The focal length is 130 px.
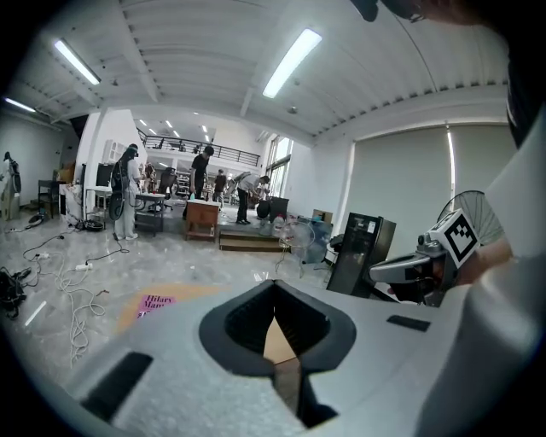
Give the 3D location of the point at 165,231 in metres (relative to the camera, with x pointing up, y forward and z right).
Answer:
(-0.332, 2.310, -2.295)

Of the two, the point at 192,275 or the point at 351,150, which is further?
the point at 351,150

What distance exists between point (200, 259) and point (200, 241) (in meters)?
0.69

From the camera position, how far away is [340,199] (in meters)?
2.33

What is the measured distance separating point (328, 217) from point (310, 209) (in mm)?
679

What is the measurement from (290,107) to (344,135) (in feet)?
4.42

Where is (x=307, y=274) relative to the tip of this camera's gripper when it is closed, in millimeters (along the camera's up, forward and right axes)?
(-853, 1757, 545)

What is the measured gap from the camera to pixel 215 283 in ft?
4.25

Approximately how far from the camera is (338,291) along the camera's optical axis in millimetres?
1278

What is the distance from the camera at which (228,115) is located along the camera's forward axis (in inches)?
87.65

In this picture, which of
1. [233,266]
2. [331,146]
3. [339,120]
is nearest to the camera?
[233,266]

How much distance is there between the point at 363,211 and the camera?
2.05 metres

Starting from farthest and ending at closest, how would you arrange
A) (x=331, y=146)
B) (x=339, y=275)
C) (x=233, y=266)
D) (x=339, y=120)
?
(x=331, y=146)
(x=339, y=120)
(x=233, y=266)
(x=339, y=275)

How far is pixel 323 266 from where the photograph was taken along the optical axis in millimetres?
2205

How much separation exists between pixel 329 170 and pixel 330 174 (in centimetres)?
11.1

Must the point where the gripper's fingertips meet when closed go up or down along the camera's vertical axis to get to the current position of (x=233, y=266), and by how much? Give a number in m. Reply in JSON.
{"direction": "down", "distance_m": 0.671}

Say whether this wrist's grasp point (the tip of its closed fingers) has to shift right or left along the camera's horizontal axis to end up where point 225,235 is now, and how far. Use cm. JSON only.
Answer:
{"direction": "left", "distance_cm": 95.3}

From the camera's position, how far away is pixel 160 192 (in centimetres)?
266.7

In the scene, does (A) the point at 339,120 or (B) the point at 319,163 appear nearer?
(A) the point at 339,120

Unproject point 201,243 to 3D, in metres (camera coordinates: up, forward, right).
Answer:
(-0.519, 2.240, -1.335)

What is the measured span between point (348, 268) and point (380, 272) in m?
1.33

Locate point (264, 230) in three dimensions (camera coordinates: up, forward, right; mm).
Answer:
(-332, 2926, -184)

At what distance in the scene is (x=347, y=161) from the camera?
2222 mm

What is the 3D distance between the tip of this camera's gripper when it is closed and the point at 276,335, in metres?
0.57

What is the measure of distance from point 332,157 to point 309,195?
107.0 centimetres

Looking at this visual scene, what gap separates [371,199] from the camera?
6.272 ft

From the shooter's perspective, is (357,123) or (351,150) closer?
(357,123)
